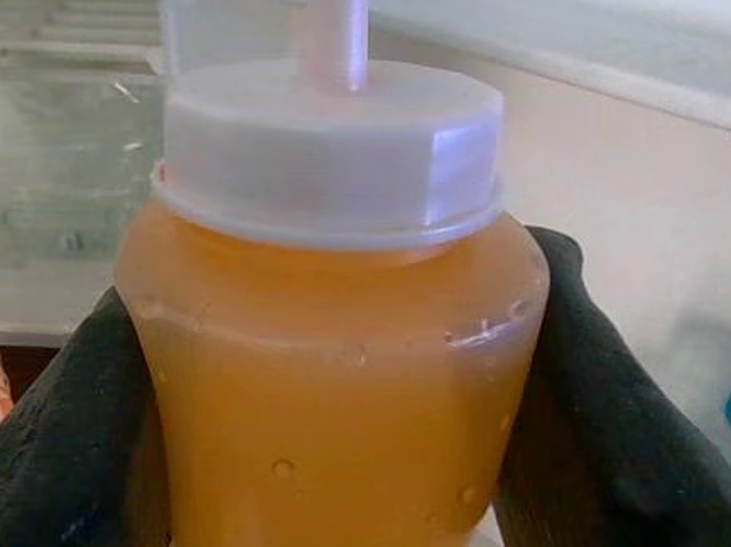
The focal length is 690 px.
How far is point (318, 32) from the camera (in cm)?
6.4
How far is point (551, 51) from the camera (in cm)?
22.1
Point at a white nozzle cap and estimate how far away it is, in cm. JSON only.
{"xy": [331, 149], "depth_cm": 5.7}
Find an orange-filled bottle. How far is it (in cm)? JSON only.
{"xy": [331, 284], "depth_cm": 6.2}
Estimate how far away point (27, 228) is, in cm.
70.1
